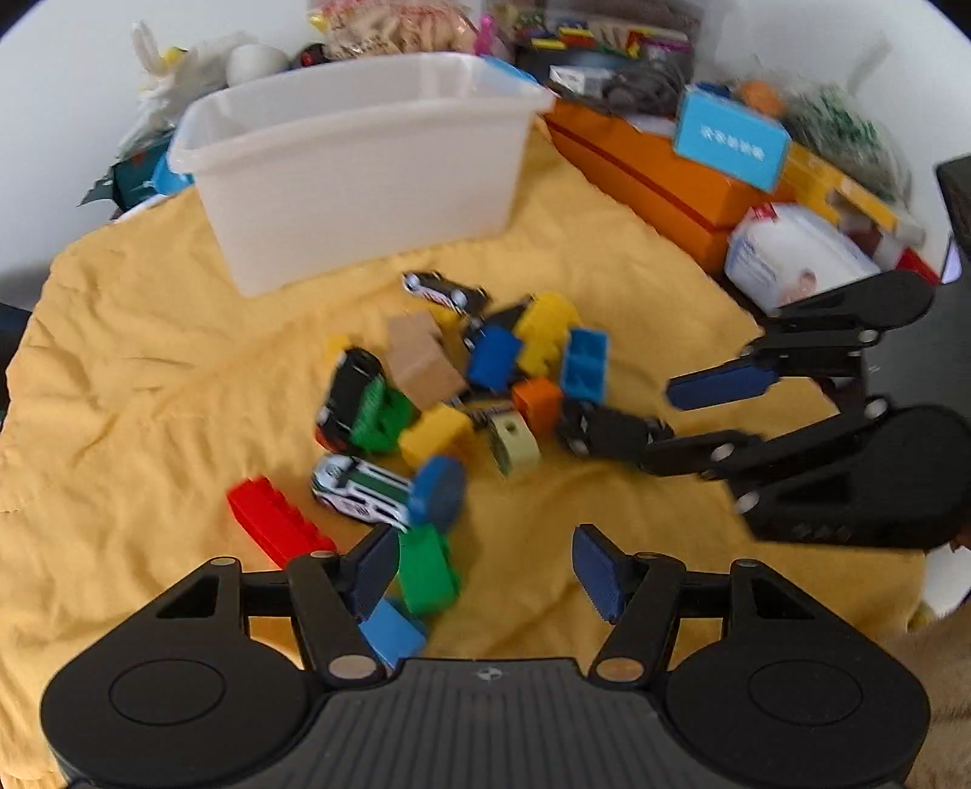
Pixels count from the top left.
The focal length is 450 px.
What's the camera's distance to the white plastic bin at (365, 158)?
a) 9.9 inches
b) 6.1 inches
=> a) 9.9 inches
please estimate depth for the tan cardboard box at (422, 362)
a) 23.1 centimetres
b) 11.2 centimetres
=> a) 23.1 centimetres
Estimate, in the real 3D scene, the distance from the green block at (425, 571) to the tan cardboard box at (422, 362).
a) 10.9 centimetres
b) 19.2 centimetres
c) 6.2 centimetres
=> a) 10.9 centimetres
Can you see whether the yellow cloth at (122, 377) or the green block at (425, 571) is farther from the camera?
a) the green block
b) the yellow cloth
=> b) the yellow cloth
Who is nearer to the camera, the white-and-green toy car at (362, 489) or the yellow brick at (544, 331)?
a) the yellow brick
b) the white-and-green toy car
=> b) the white-and-green toy car
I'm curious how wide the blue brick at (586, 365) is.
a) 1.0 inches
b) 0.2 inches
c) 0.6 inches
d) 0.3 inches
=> a) 1.0 inches
